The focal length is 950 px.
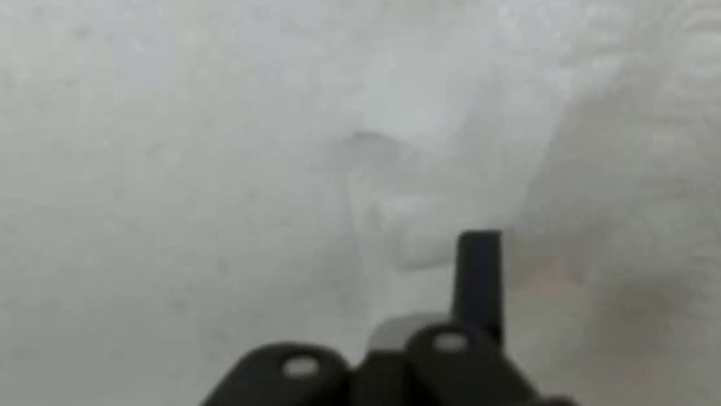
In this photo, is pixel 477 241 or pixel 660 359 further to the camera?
pixel 660 359

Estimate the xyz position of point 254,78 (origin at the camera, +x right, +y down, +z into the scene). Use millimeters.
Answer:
(-23, -28, 221)

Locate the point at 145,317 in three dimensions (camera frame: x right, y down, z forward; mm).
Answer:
(-55, 30, 261)

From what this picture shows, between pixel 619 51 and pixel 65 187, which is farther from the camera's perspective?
pixel 65 187

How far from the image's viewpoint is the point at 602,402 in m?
0.252

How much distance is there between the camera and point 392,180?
8.97 inches

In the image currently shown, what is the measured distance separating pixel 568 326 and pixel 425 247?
1.76 inches

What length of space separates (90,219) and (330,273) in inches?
2.36

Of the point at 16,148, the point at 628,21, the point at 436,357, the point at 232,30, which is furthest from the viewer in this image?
the point at 16,148

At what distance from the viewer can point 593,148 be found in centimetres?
21.0

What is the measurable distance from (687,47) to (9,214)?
0.168m

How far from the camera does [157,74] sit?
0.734 feet

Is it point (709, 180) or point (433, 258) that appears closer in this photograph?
point (709, 180)

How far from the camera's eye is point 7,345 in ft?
0.889

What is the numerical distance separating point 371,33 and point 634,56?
58 mm

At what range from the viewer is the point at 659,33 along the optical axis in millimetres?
196

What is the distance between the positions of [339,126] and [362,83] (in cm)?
1.2

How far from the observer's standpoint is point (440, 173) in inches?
8.80

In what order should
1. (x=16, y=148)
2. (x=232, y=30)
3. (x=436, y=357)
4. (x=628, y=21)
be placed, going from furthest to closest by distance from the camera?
1. (x=16, y=148)
2. (x=232, y=30)
3. (x=628, y=21)
4. (x=436, y=357)

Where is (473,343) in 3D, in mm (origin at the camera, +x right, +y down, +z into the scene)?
(15, 18, 123)

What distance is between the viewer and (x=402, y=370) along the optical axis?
0.124 metres

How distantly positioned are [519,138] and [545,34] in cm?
2.5

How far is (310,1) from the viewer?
0.210 m
